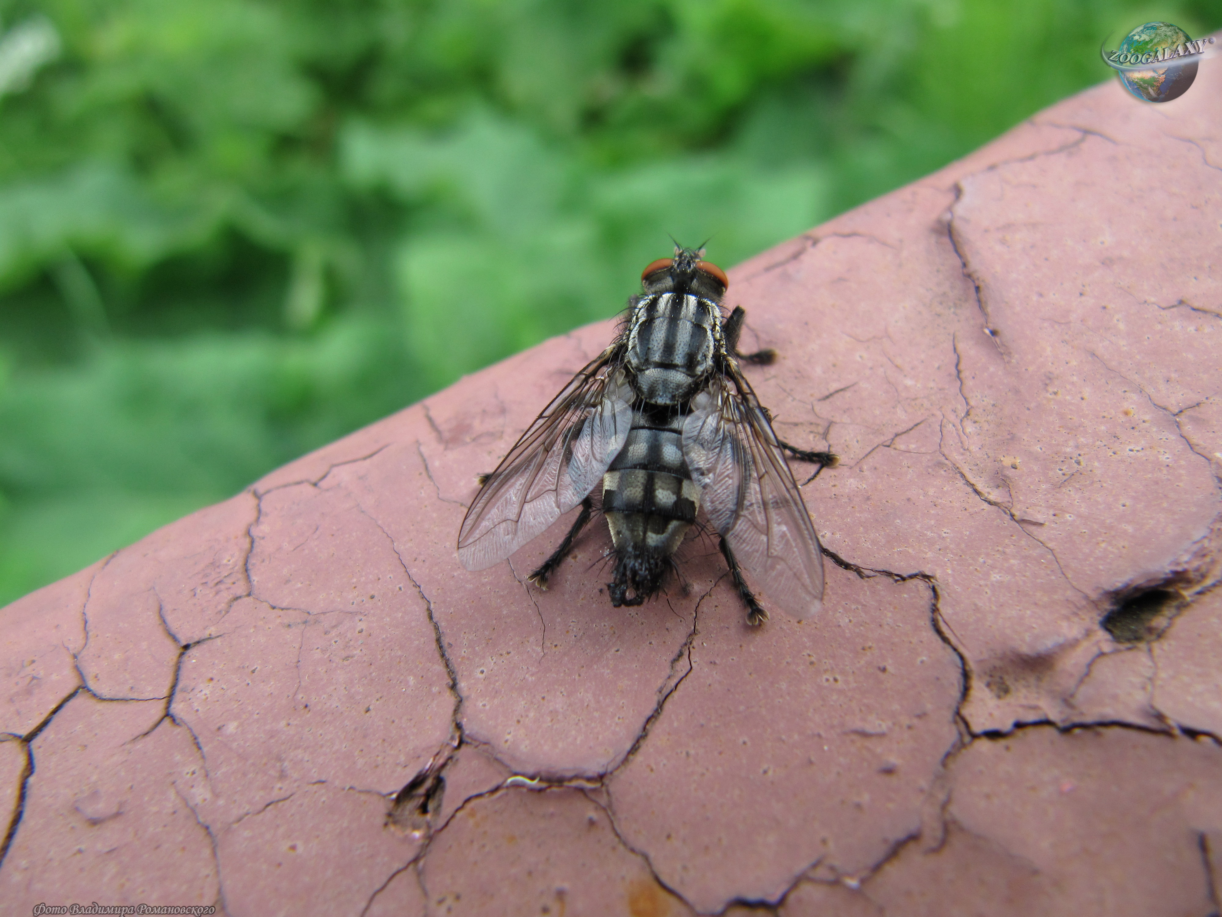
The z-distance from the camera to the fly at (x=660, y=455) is 4 cm.
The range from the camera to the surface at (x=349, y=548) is 4 cm.
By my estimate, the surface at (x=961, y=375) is 4 cm from the camera.
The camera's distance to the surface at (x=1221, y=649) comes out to 3 cm.
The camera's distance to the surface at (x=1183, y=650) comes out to 3 cm.
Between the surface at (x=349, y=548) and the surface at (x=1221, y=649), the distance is 3 cm.
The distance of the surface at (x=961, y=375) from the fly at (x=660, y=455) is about 1 cm.
